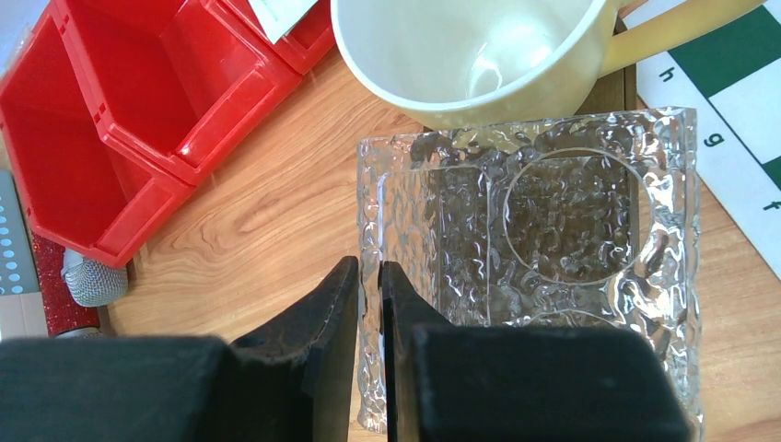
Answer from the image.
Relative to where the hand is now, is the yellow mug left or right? For the yellow mug, it's right.
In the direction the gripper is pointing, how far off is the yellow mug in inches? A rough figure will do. Roughly 4 inches.
